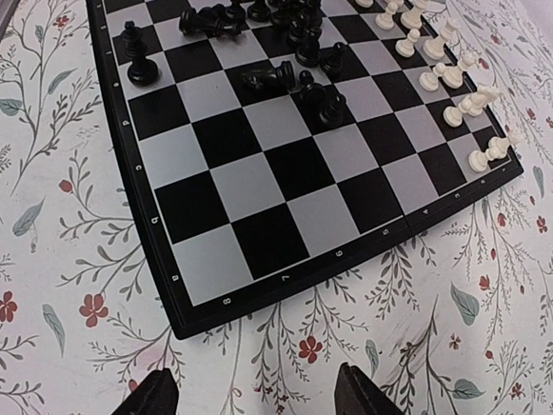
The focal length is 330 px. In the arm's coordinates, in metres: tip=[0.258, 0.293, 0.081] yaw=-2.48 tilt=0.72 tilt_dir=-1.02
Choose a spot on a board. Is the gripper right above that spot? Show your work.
Board: at (258, 202)
Where the gripper would land: (240, 353)
Gap right in the image ≈ 0.010 m
Gap up in the image ≈ 0.080 m
Image right, in the arm's axes = (cos(yaw), sin(yaw)) = (cos(-2.48), sin(-2.48)) = (-0.789, -0.614)
Image up, in the arm's axes = (-sin(yaw), cos(yaw)) = (0.614, -0.789)
Move = gap right × image right + gap up × image up = 0.010 × (-0.789, -0.614) + 0.080 × (0.614, -0.789) = (0.041, -0.069) m
New position = tip + move = (0.258, 0.293) + (0.041, -0.069) = (0.299, 0.224) m
Distance to move = √(0.041² + (-0.069)²) = 0.080 m
Lined up (within 0.02 m)? 0.080 ≥ 0.02, so no
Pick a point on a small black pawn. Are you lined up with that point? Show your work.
Small black pawn: at (331, 66)
Where the gripper would land: (240, 353)
Gap right in the image ≈ 0.061 m
Gap up in the image ≈ 0.172 m
Image right, in the arm's axes = (cos(yaw), sin(yaw)) = (cos(-2.48), sin(-2.48)) = (-0.789, -0.614)
Image up, in the arm's axes = (-sin(yaw), cos(yaw)) = (0.614, -0.789)
Move = gap right × image right + gap up × image up = 0.061 × (-0.789, -0.614) + 0.172 × (0.614, -0.789) = (0.057, -0.173) m
New position = tip + move = (0.258, 0.293) + (0.057, -0.173) = (0.315, 0.120) m
Distance to move = √(0.057² + (-0.173)²) = 0.182 m
Lined up (within 0.02 m)? 0.182 ≥ 0.02, so no
